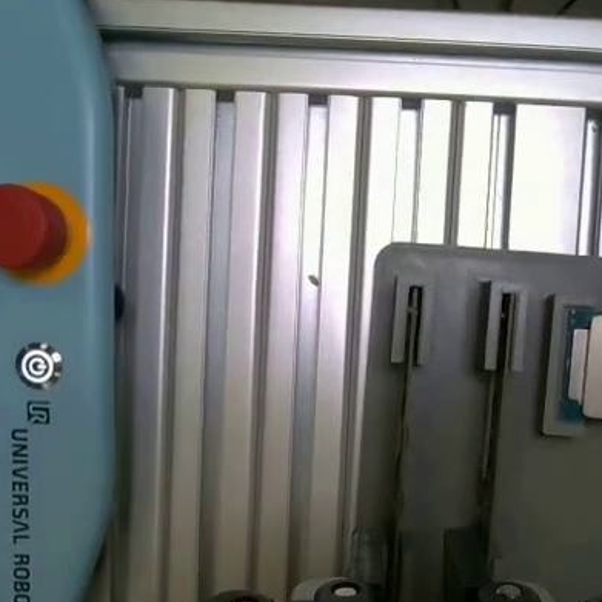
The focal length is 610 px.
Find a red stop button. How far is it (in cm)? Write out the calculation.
Pixel: (19, 230)
Edge pixels: (18, 185), (18, 270)
Span in pixels = 270 - 185 = 85 px
Actual span: about 2.9 cm
Depth = focal length * actual span / span in pixels = 610 * 2.9 / 85 = 20.8 cm
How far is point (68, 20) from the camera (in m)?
0.22
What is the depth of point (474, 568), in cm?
12.3
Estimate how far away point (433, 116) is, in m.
0.26
